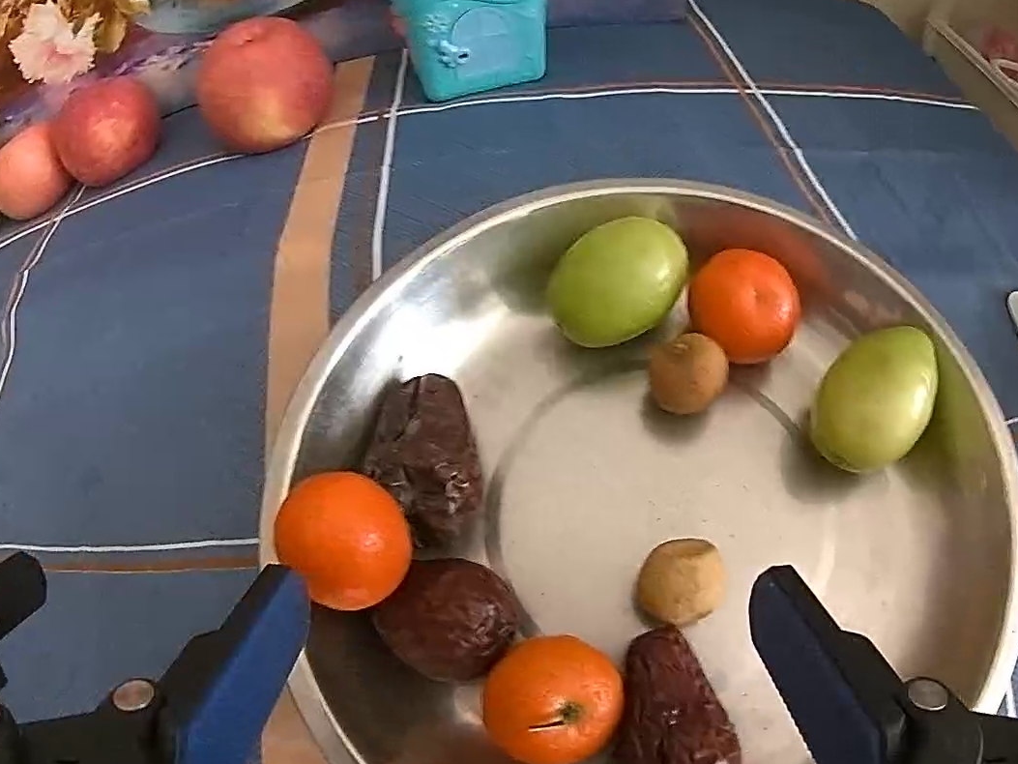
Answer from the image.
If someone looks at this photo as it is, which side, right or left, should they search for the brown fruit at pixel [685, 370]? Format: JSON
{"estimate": "right"}
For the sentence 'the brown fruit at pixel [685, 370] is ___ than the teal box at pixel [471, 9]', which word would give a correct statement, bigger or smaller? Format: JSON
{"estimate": "smaller"}
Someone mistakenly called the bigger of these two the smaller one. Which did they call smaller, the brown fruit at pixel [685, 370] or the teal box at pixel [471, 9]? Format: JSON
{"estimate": "the teal box"}
